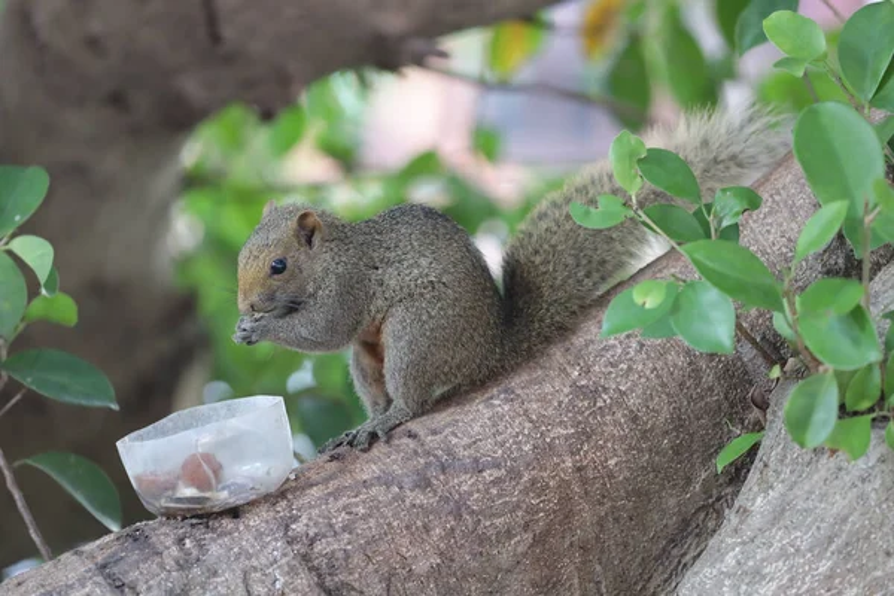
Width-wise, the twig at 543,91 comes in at 0.7 centimeters.
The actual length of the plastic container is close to 7.7 centimeters.
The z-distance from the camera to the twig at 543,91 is 127.2 centimeters.
